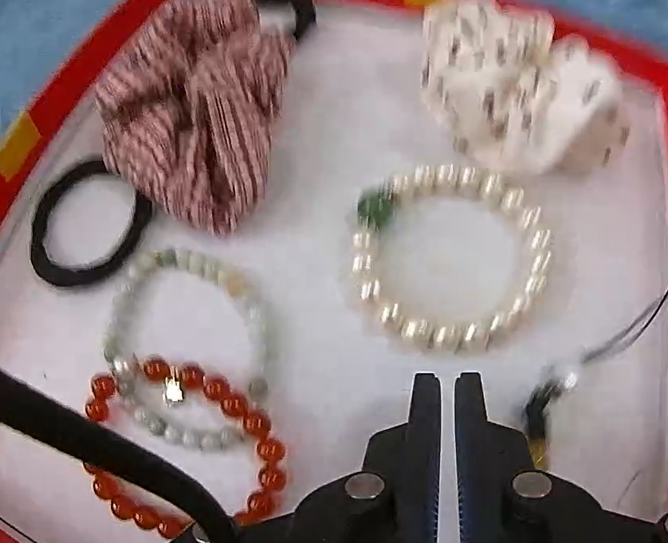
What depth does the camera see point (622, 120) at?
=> roughly 14.7 cm
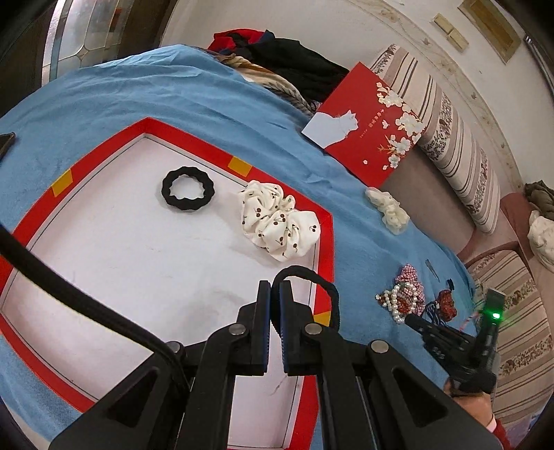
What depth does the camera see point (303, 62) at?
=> roughly 50.3 cm
